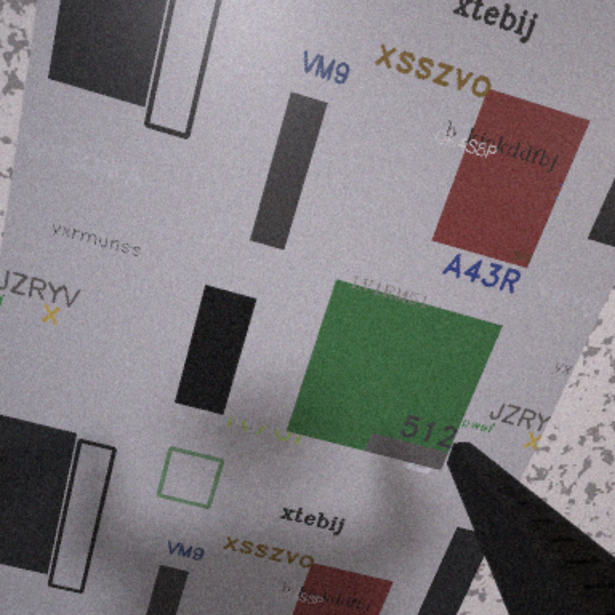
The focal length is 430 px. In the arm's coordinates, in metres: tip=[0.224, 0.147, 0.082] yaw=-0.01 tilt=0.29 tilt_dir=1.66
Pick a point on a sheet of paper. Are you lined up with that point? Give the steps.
Sheet of paper: pixel (297, 290)
Where the gripper would land: (240, 364)
Offset right in the image ≈ 0.021 m
Offset up in the image ≈ 0.028 m
Image right, in the arm's axes = (cos(yaw), sin(yaw)) = (cos(-0.01), sin(-0.01)) = (1.000, -0.010)
Image up, in the arm's axes = (-sin(yaw), cos(yaw)) = (0.010, 1.000)
Move = offset right × image right + offset up × image up = 0.021 × (1.000, -0.010) + 0.028 × (0.010, 1.000) = (0.021, 0.028) m
New position = tip + move = (0.224, 0.147) + (0.021, 0.028) = (0.245, 0.175) m
Length of the move = √(0.021² + 0.028²) = 0.035 m
Lined up (within 0.02 m)? 0.035 ≥ 0.02, so no
